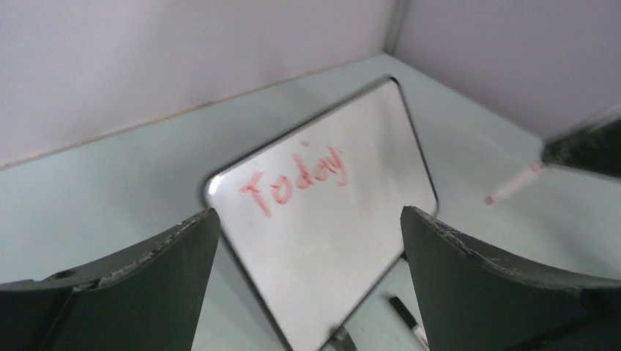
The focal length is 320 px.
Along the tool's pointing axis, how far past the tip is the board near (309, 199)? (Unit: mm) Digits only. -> 102
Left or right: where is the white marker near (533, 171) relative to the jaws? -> right
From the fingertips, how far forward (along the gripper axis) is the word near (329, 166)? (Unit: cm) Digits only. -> 14.0
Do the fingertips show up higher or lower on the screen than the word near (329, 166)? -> lower
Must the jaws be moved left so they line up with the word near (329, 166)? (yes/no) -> no
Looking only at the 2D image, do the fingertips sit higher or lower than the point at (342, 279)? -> higher
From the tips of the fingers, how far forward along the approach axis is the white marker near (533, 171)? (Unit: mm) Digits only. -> 79
